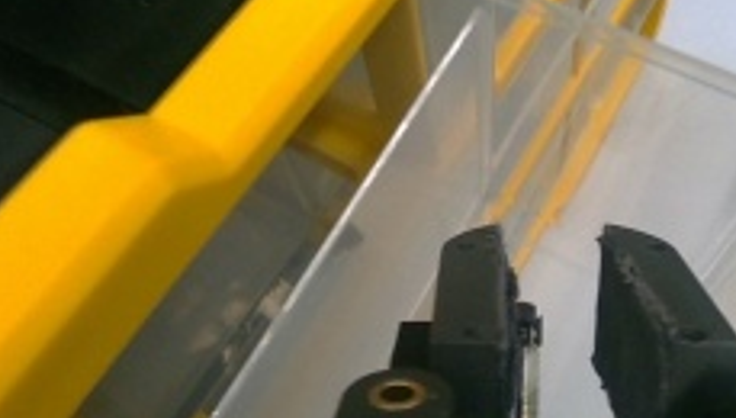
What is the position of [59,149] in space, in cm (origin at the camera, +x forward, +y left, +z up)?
(9.5, 3.7, 0.7)

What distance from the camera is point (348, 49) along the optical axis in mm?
114

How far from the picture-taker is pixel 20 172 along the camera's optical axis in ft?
0.31

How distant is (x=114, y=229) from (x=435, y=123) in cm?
6.2

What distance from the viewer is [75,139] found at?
0.10m

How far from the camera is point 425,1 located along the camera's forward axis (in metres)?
0.14

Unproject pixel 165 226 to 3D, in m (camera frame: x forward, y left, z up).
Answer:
(0.095, 0.025, -0.002)

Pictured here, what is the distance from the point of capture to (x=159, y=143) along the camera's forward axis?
0.320 ft

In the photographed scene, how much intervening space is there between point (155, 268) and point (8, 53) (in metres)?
0.04

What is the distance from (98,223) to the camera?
90 mm

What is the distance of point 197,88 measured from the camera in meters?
0.10

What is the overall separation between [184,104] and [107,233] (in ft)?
0.08

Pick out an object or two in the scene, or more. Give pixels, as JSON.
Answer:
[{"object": "thin metal strip", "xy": [531, 413]}]

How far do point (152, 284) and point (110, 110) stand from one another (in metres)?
0.02

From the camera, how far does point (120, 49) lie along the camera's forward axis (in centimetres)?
11.1
